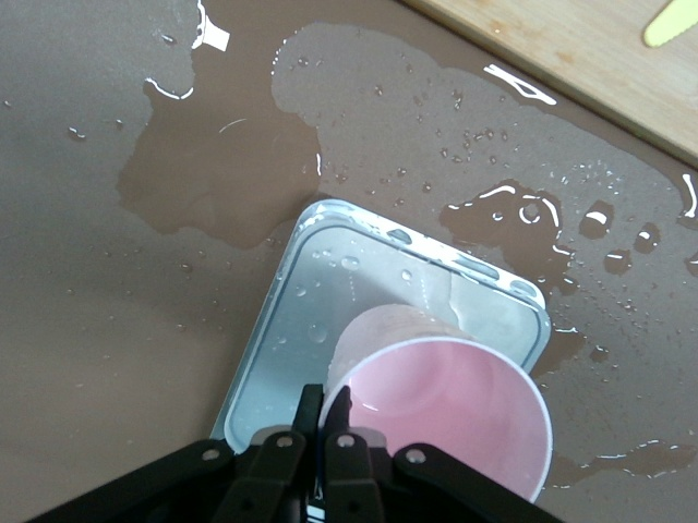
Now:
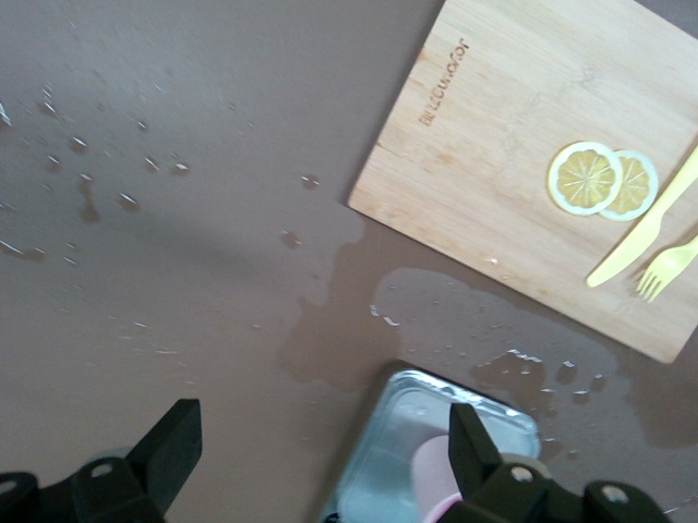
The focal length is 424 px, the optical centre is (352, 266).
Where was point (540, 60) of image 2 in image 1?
out of view
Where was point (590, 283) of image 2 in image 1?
[651, 40]
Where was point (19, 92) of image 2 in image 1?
out of view
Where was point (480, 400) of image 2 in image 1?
[455, 254]
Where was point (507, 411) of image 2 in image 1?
[501, 275]
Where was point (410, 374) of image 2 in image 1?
[331, 205]
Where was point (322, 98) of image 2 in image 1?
out of view
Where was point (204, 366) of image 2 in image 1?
[3, 205]
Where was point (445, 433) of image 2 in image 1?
[391, 302]
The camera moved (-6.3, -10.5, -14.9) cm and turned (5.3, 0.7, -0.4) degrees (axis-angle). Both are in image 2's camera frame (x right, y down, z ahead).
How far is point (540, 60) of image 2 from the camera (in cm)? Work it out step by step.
In image 1: out of view, so can't triangulate
Depth ≈ 33.1 cm
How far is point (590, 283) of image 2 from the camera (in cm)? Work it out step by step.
In image 1: (651, 40)
Lens distortion: small
Without the rotation = (651, 40) rotated by (-5.3, -0.7, 0.4) degrees = (632, 92)
Disparity in y = 92 − 283 = -191 px
Pixels from centre = 92 − 266 = -174 px
Depth = (focal length × move down − pixels from centre × move ahead) ÷ disparity = (424 × (-10.5) − (-174) × (-14.9)) ÷ (-191) = (-4452 − 2592.6) ÷ (-191) = -7044.6 ÷ (-191) = 36.9 cm
